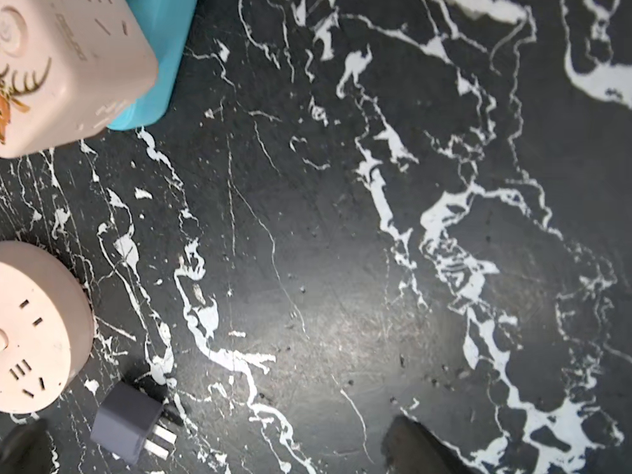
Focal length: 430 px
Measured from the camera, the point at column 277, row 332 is 25.1 cm away.
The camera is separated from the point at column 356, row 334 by 24.7 cm.
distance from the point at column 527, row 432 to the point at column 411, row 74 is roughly 17.9 cm
